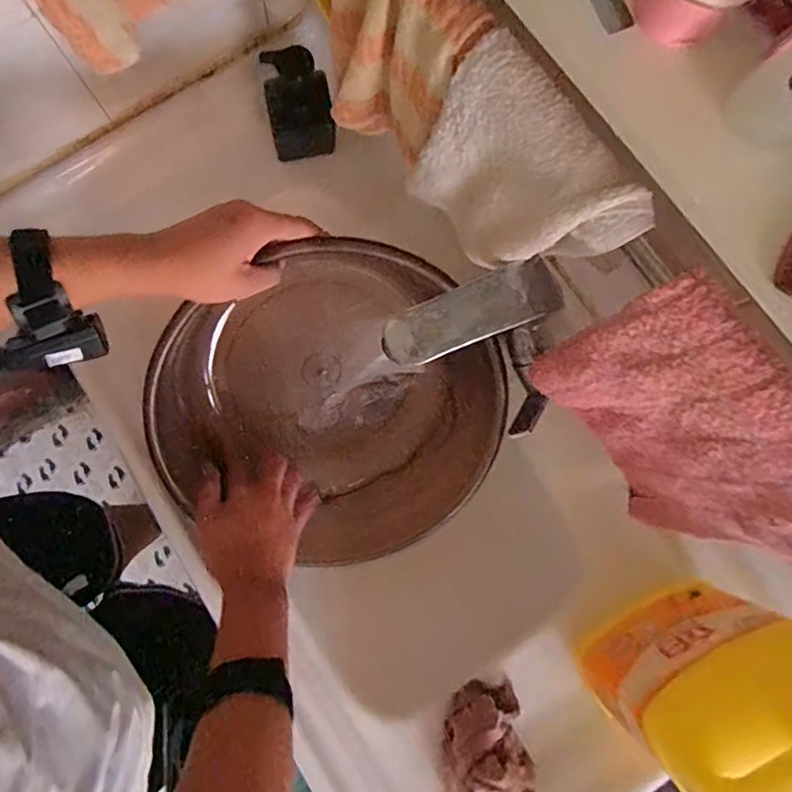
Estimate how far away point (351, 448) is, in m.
0.555
